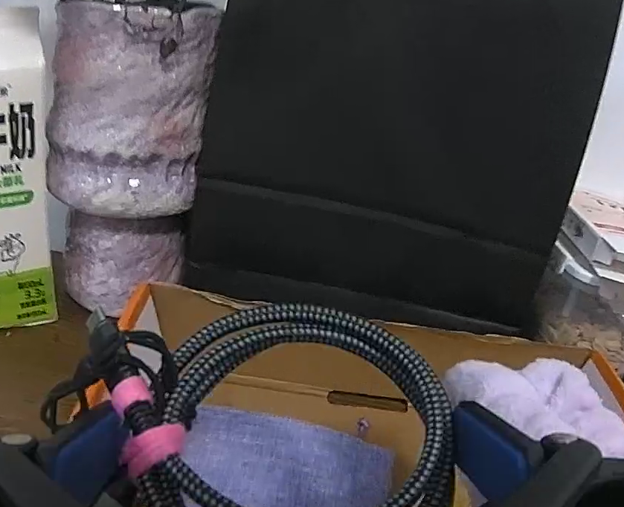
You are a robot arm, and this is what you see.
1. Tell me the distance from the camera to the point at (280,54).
~13.3 inches
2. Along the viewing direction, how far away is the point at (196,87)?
~14.1 inches
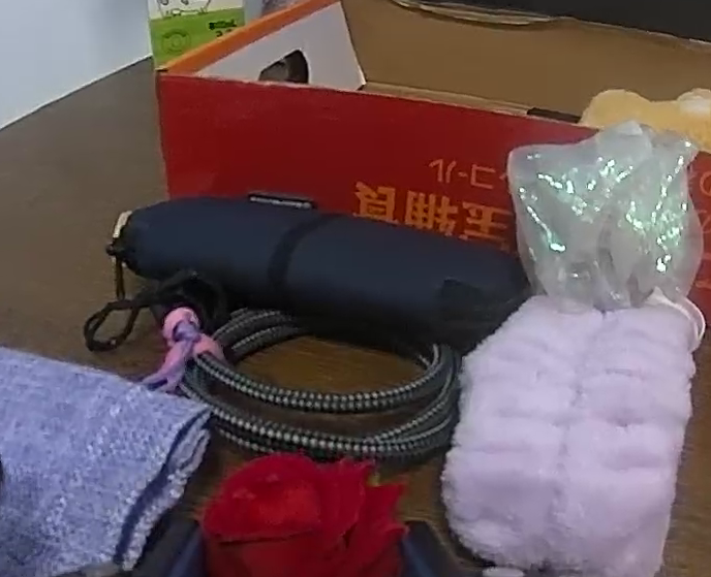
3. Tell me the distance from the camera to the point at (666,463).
~6.4 inches
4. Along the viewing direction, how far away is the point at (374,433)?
~8.7 inches
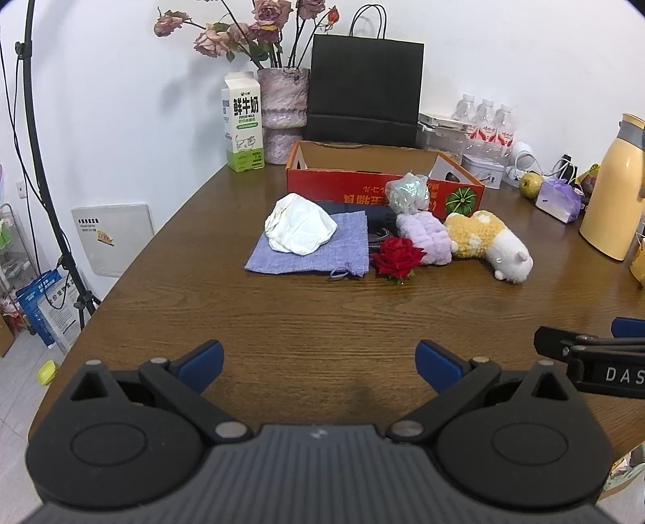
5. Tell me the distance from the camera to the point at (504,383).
~3.1 inches
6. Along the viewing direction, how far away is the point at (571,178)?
~26.5 inches
